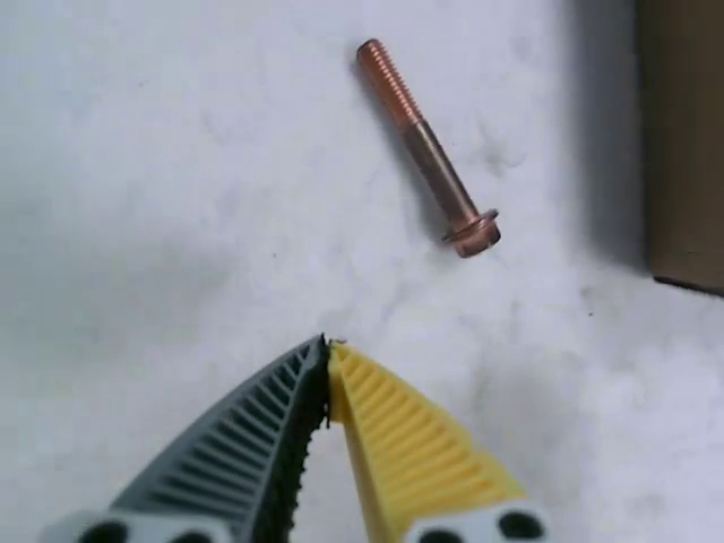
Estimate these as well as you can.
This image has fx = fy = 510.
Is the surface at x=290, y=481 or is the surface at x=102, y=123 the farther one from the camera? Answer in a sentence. Of the surface at x=290, y=481 and the surface at x=102, y=123, the more remote from the camera is the surface at x=102, y=123.
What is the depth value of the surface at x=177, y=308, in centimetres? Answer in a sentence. The distance between the lens and the surface at x=177, y=308 is 17.2 cm.
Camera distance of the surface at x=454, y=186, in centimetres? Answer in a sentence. From where the picture was taken, the surface at x=454, y=186 is about 16.9 cm away.
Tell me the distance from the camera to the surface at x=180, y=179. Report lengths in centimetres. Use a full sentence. The distance from the camera to the surface at x=180, y=179 comes out to 16.8 cm.
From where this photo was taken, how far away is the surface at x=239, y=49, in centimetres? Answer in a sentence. The z-distance from the camera to the surface at x=239, y=49 is 16.5 cm.
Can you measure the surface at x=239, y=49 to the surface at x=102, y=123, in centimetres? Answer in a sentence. From the surface at x=239, y=49 to the surface at x=102, y=123 it is 5.0 cm.
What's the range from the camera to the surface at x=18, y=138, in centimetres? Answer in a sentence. In camera coordinates, the surface at x=18, y=138 has a depth of 16.2 cm.
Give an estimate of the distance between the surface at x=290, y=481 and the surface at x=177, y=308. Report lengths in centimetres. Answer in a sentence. Going straight from the surface at x=290, y=481 to the surface at x=177, y=308 covers 9.6 cm.
